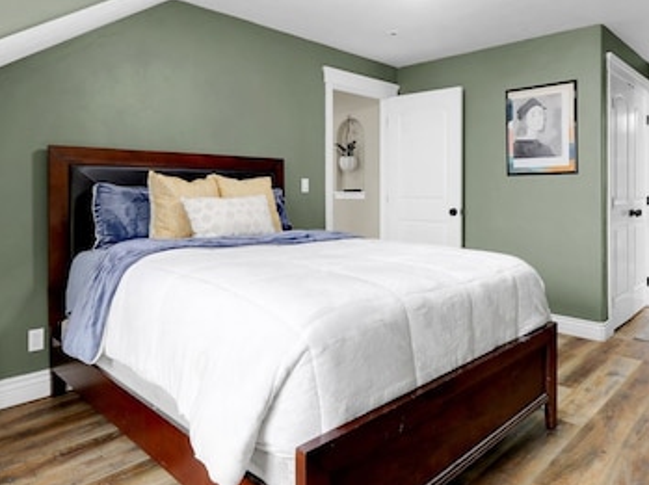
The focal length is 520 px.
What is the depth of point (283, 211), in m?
3.627
